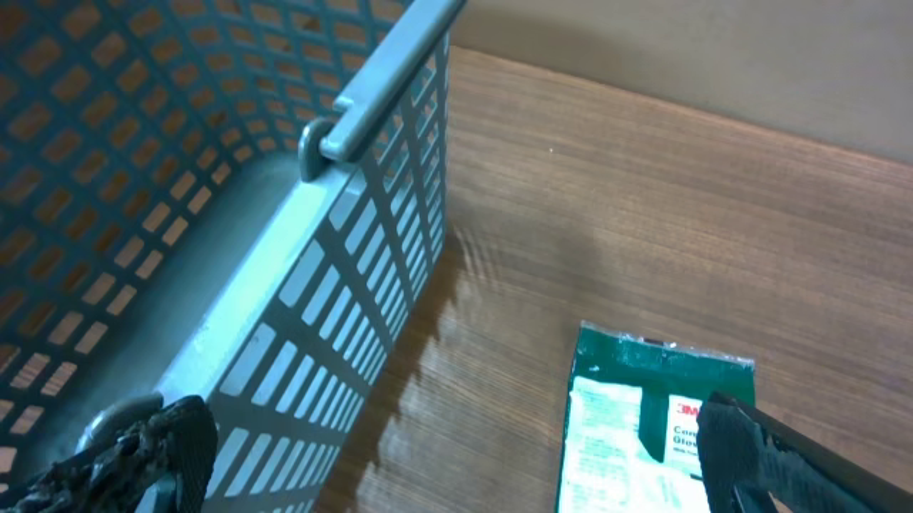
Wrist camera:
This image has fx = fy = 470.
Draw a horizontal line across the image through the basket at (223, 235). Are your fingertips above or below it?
below
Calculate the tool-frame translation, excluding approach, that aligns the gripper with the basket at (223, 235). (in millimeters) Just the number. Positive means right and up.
(-226, -104)
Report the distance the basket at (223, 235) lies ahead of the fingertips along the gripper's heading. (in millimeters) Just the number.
337
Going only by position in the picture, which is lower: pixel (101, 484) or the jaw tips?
pixel (101, 484)
